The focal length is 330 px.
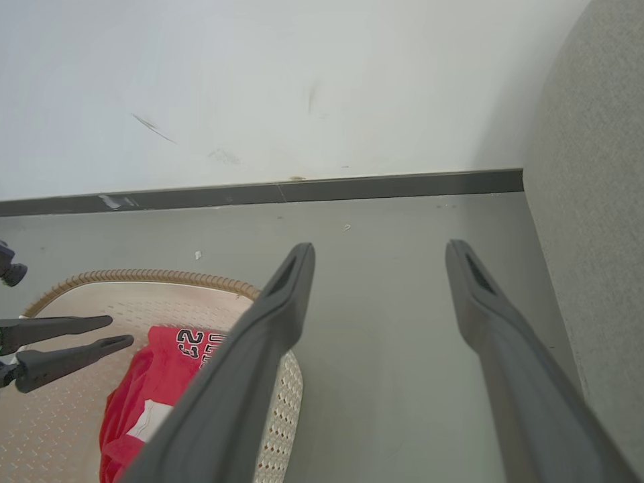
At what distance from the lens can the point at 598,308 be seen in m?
0.193

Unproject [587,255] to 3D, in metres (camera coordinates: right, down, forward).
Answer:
(0.178, 0.009, 0.204)

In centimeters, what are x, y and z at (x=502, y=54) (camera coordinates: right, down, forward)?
(18.9, -19.8, 32.9)

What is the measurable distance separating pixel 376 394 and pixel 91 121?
547 millimetres

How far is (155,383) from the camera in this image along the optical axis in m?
0.393

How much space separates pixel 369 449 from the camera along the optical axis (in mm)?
337

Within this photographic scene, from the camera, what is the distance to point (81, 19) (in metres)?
0.392

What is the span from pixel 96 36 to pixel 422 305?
50.5 centimetres

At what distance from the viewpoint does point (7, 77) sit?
1.569 feet

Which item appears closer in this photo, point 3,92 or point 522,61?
point 522,61

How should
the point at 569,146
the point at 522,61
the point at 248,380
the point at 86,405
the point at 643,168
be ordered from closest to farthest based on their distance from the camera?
1. the point at 248,380
2. the point at 643,168
3. the point at 569,146
4. the point at 522,61
5. the point at 86,405

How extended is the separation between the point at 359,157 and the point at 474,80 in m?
0.181

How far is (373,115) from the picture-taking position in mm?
422

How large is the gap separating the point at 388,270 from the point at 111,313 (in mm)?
337

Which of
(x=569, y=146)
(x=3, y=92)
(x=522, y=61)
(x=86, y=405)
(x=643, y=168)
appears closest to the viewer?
(x=643, y=168)

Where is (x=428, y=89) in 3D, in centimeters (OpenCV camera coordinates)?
(12.5, -17.9, 37.9)

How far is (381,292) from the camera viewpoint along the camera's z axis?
0.441m

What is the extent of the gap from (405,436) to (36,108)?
66.1 centimetres

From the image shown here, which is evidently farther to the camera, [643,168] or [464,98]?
[464,98]

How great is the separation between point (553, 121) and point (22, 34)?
0.597 meters

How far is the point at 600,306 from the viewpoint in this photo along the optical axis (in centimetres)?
19.0

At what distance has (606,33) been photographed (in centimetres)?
18.9

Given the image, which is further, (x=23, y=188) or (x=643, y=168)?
(x=23, y=188)
